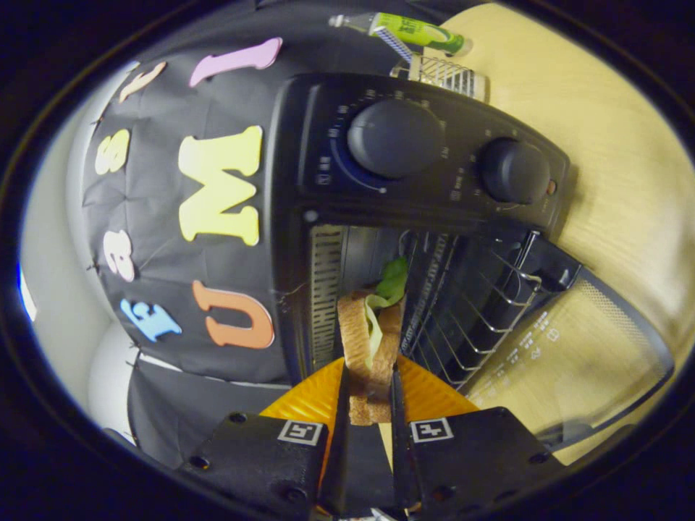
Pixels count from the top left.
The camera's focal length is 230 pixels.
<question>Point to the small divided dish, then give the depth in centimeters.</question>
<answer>not in frame</answer>
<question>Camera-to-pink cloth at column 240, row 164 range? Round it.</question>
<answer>not found</answer>
